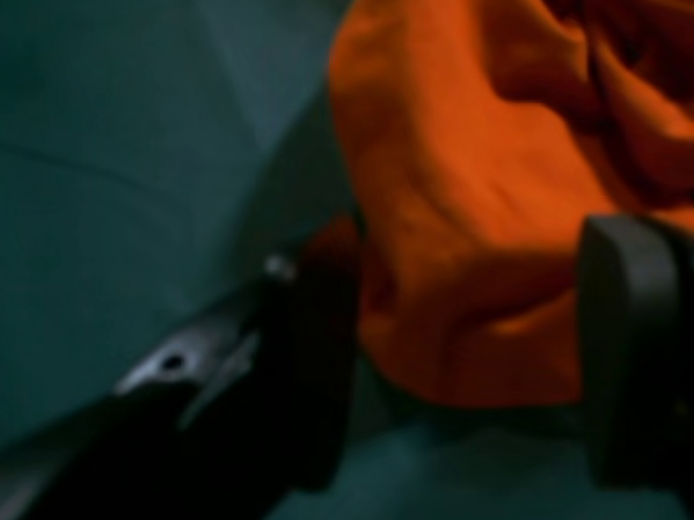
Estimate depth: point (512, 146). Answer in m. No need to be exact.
About 0.23 m
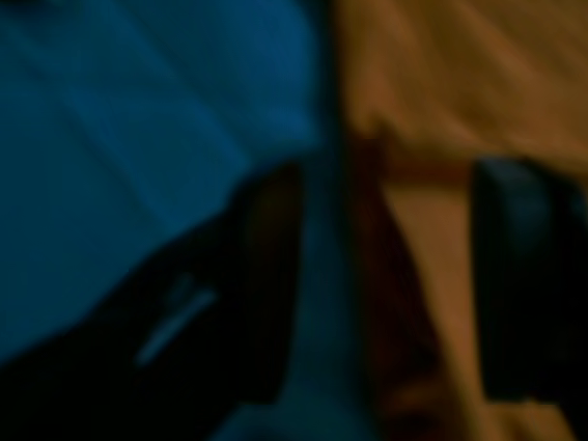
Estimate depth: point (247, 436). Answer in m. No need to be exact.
About 0.17 m
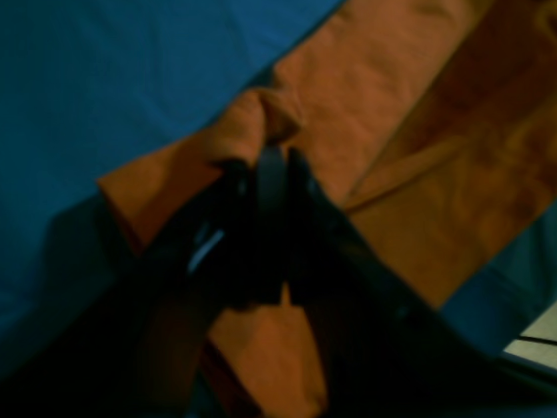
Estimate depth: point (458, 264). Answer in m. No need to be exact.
About 0.23 m
